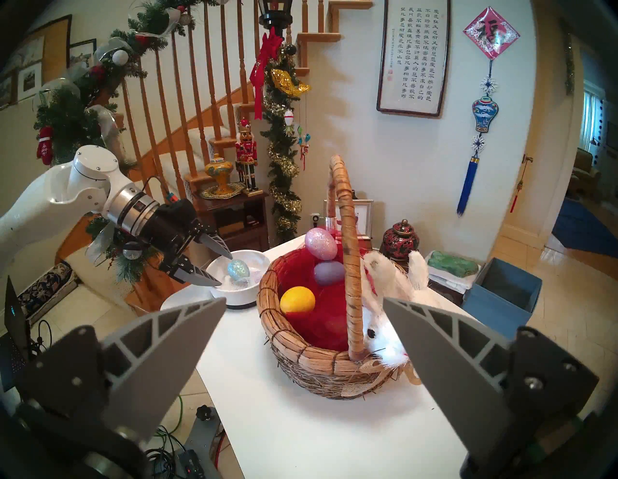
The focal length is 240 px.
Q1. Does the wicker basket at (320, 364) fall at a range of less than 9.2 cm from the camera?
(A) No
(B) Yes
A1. (A)

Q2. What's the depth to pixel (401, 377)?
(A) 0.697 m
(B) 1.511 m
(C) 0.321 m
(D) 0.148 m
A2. (C)

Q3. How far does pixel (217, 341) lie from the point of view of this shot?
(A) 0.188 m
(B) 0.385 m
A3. (B)

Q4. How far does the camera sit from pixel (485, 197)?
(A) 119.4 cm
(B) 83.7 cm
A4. (A)

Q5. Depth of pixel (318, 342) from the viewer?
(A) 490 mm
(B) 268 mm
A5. (B)

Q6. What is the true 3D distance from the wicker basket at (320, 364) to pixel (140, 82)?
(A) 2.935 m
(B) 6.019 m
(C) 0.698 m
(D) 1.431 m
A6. (D)

